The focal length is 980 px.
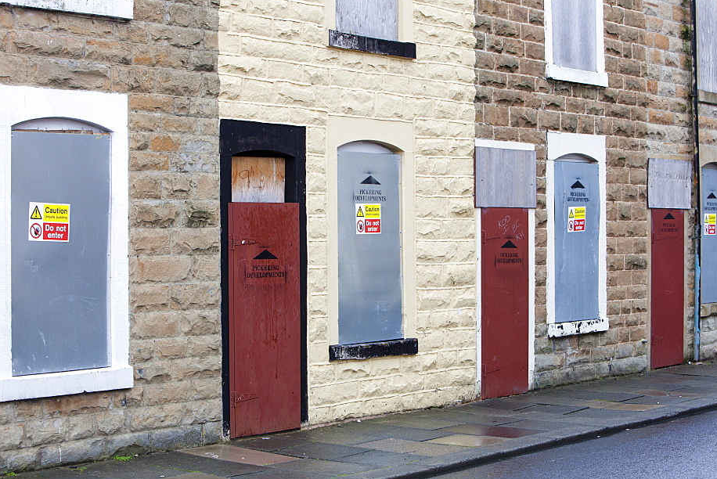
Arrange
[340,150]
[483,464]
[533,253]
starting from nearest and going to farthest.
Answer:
[483,464] → [340,150] → [533,253]

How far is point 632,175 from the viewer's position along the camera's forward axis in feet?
49.5

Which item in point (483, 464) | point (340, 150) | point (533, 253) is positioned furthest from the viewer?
point (533, 253)

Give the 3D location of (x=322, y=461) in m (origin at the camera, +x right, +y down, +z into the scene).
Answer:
(-0.33, 2.02, 8.93)

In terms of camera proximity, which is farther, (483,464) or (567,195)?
(567,195)

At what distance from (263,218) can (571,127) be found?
5.63 m

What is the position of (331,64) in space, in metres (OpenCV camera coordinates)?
(-0.30, -1.97, 11.08)

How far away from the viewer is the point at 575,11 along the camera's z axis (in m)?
14.3

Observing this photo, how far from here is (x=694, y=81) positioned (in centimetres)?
1609

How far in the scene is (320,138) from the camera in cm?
1093

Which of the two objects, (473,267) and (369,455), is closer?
(369,455)

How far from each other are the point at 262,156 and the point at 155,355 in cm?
251

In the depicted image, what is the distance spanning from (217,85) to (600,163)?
22.2 feet

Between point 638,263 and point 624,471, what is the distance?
719cm

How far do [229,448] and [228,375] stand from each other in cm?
76

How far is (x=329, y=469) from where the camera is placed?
28.0 ft

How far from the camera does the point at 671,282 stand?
15.8 m

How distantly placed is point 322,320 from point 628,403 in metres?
4.15

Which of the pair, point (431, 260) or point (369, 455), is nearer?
point (369, 455)

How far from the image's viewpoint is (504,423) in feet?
36.0

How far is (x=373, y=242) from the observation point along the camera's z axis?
11603 mm

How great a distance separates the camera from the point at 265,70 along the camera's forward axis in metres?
10.4

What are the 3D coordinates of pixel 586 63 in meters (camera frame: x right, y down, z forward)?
(3.35, -2.58, 14.44)
